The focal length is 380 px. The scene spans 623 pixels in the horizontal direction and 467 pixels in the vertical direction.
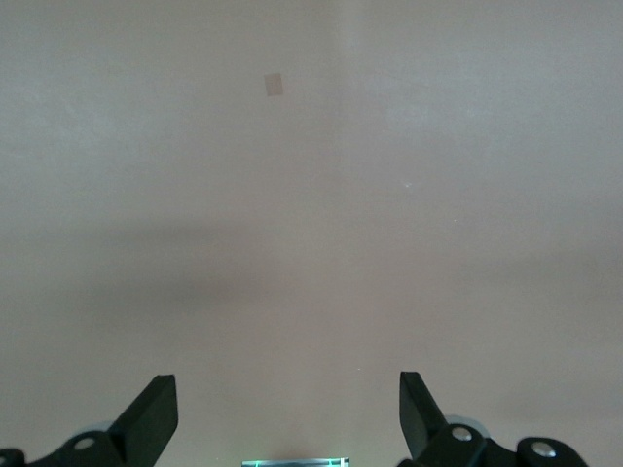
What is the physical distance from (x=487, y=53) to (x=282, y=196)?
357mm

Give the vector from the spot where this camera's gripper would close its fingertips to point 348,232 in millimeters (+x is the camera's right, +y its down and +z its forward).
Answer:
(64, -71, 426)

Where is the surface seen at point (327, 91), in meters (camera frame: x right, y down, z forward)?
(0.019, -0.210, 0.541)

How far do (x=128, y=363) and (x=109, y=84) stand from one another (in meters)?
0.447

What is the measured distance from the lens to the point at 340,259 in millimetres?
601

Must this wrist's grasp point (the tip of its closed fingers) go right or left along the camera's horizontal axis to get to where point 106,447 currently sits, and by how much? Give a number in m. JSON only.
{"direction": "left", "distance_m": 0.046}

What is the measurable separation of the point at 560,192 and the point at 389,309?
1.057 feet

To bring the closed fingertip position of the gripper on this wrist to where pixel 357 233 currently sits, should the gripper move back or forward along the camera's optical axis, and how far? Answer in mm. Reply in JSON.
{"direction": "forward", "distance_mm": 427}

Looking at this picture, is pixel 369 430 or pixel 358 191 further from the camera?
pixel 369 430

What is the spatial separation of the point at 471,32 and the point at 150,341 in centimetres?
68.7

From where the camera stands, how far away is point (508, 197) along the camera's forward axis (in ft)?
1.905

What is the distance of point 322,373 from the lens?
2.130 feet

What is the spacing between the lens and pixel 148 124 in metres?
0.548

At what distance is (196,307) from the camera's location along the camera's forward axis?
0.618 meters

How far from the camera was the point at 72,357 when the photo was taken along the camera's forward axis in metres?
0.635

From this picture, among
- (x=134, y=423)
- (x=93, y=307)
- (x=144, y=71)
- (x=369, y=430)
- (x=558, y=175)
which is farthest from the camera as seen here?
(x=369, y=430)

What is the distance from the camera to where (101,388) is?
650 millimetres

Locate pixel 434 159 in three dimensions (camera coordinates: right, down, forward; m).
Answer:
(0.181, -0.118, 0.566)

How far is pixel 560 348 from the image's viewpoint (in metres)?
0.645

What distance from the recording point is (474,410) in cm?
67.2

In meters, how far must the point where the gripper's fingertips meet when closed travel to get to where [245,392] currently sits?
0.546

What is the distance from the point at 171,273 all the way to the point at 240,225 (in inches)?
5.49

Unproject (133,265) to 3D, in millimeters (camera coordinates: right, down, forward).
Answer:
(-288, 44, 599)

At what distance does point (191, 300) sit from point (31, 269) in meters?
0.257

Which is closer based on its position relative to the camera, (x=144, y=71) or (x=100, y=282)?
(x=144, y=71)

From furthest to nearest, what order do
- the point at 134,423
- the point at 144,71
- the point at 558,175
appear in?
the point at 558,175, the point at 144,71, the point at 134,423
